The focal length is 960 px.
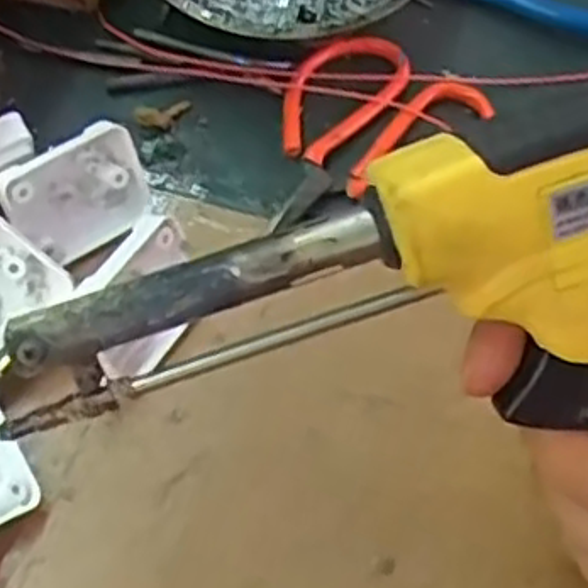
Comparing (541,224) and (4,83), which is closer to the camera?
(541,224)

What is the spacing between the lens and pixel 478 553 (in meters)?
0.289

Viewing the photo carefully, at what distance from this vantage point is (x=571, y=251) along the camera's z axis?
0.211 m

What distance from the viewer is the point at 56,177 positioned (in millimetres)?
332

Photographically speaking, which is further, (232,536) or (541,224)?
(232,536)

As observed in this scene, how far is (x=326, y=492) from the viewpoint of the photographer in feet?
0.991

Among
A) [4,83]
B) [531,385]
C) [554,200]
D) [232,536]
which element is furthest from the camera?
[4,83]

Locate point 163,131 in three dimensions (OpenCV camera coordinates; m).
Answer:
(-0.051, -0.064, 0.377)

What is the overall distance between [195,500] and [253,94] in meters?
0.171

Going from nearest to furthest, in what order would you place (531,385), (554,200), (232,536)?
(554,200)
(531,385)
(232,536)

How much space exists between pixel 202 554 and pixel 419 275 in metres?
0.125

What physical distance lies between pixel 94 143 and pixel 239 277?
14.5cm

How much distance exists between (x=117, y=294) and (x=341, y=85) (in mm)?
200

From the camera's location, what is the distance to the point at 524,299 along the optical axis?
0.216 metres

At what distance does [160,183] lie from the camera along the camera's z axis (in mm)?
366

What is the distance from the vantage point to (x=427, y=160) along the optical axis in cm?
20.6

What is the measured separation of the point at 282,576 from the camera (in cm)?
28.6

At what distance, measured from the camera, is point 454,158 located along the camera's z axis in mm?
202

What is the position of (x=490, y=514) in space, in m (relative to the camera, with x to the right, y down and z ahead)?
(0.060, 0.067, 0.297)

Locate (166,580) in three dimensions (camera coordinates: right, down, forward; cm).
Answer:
(-3.7, 8.2, 28.3)

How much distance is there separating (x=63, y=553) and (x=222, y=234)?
0.407ft

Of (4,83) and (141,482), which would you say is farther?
(4,83)

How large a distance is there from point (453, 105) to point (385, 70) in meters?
0.032
